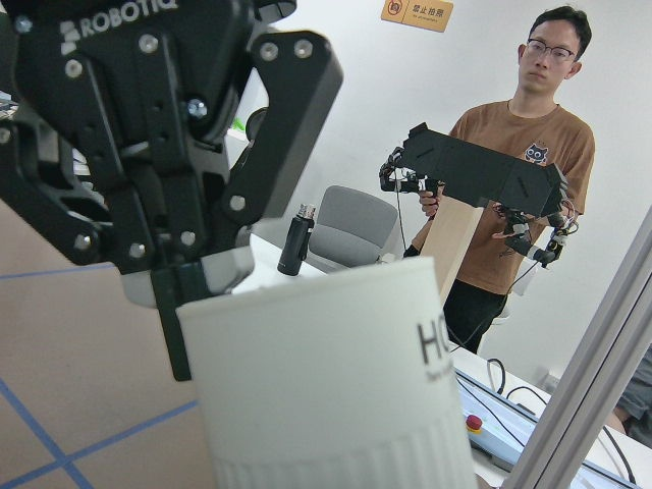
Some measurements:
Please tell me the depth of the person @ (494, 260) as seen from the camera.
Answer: The person @ (494, 260) sits about 63.3 in away.
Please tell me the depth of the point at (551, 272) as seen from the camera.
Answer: The point at (551, 272) sits about 92.3 in away.
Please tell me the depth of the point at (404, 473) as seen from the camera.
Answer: The point at (404, 473) sits about 4.3 in away.
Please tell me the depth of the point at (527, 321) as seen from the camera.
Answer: The point at (527, 321) sits about 95.2 in away.
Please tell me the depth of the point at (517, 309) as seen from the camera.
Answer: The point at (517, 309) sits about 96.1 in away.
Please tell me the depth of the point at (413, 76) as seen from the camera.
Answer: The point at (413, 76) sits about 103.5 in away.
